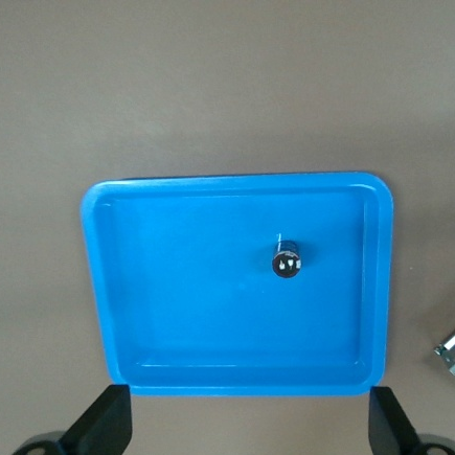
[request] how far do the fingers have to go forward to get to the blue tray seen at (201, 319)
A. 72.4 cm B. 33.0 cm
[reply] B
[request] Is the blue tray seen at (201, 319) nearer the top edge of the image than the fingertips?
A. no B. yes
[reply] B
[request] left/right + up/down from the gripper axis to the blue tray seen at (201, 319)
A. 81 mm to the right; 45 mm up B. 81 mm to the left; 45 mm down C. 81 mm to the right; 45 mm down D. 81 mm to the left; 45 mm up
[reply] B
